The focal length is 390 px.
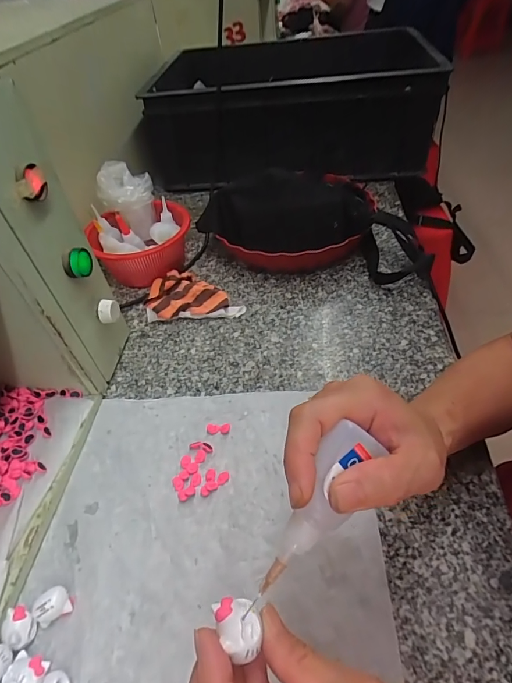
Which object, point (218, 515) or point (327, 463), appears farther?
point (218, 515)

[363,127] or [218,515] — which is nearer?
[218,515]

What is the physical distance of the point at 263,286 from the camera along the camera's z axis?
56.1cm

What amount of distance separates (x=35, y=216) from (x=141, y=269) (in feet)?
0.692

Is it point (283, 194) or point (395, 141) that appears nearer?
point (283, 194)

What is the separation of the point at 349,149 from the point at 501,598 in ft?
2.170

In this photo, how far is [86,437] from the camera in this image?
410 millimetres

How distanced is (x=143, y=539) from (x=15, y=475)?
0.447ft

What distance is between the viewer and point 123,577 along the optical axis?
31.5 centimetres

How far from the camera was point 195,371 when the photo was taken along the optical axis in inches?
18.19

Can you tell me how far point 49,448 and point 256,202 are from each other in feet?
1.304

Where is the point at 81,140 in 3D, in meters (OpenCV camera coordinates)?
(-0.517, -0.597, 1.175)

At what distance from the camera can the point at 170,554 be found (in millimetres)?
324

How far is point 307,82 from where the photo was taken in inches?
24.28

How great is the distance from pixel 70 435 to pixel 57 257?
6.92 inches

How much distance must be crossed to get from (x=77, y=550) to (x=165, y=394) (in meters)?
0.169

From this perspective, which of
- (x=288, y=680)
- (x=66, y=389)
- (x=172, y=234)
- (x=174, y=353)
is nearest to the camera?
(x=288, y=680)

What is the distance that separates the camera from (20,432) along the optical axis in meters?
0.395

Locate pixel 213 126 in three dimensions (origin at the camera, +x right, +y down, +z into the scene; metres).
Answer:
(-0.074, -0.380, 0.699)

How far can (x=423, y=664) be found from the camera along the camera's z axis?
0.864ft

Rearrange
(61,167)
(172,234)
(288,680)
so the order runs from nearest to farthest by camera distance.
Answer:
(288,680)
(172,234)
(61,167)

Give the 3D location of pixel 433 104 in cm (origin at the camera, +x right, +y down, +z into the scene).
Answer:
(31.1, -41.3, 68.7)

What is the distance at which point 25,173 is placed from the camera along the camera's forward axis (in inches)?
12.43
